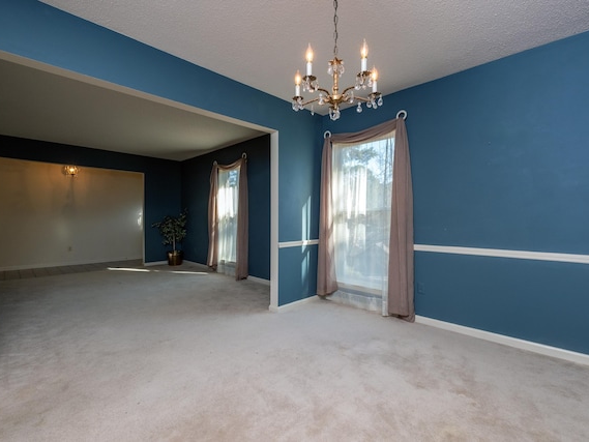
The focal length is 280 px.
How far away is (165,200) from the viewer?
23.3 ft

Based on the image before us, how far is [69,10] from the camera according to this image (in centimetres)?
196

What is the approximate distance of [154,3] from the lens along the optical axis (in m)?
1.91

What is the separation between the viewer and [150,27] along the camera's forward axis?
216cm

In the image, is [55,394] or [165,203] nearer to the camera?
[55,394]

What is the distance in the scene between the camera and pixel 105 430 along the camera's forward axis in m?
1.50

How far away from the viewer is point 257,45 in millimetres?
2400

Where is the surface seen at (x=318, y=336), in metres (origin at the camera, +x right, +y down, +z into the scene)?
(0.23, 1.14, 2.77)

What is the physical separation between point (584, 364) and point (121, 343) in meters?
3.94

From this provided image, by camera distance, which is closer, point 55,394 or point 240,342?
point 55,394

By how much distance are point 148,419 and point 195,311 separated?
190 cm

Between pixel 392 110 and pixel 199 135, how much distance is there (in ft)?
10.6

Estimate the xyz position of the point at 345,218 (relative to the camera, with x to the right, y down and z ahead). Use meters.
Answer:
(0.68, -0.03, 3.81)

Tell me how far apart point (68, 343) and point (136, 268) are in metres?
4.03

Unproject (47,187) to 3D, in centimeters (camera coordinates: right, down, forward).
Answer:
(-590, -79, 644)

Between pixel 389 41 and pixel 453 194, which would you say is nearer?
pixel 389 41

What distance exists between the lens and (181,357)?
7.54 feet

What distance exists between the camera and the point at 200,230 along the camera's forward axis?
6716 mm

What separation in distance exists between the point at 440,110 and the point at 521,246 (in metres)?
1.59

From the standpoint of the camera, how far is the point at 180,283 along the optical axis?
4.90 meters

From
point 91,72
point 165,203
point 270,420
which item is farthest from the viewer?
point 165,203

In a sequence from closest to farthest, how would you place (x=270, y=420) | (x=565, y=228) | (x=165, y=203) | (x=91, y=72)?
(x=270, y=420), (x=91, y=72), (x=565, y=228), (x=165, y=203)

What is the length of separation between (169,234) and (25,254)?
311 cm
